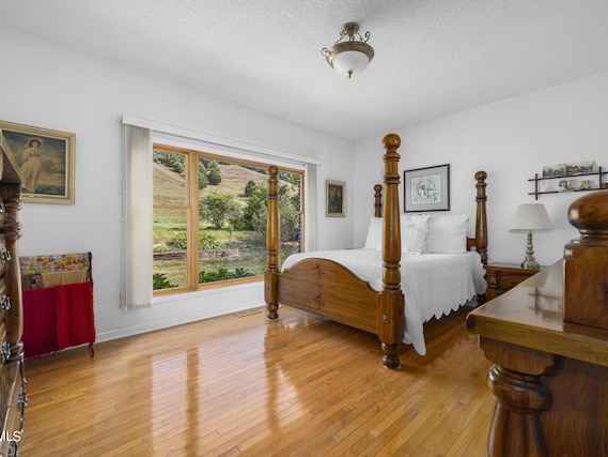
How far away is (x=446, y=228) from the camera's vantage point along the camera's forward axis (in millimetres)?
3647

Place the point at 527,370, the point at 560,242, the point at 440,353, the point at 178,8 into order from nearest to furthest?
the point at 527,370 < the point at 178,8 < the point at 440,353 < the point at 560,242

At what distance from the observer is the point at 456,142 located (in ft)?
13.2

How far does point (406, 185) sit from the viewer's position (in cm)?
454

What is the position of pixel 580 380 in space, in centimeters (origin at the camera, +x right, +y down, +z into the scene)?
(47, 26, 48)

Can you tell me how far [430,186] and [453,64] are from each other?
1.84 meters

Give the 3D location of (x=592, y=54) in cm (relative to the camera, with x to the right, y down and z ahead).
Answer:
(267, -161, 262)

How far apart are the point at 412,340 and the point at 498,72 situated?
2.82 m

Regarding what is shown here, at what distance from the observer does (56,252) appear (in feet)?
8.30

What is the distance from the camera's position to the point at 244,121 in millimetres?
3756

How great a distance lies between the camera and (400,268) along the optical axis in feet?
7.91

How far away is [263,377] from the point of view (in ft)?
6.82

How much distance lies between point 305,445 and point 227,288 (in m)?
2.45

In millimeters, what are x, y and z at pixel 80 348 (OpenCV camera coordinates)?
(-2021, 1084, 2616)

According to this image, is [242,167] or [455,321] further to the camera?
[242,167]

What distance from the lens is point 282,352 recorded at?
2.47 m

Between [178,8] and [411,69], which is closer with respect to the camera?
[178,8]

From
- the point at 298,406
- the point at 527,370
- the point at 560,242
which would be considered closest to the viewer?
the point at 527,370

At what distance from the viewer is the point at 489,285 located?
332 cm

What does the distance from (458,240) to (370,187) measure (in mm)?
1894

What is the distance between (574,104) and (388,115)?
202 cm

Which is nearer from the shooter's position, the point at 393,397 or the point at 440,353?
the point at 393,397

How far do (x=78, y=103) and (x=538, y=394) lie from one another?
140 inches
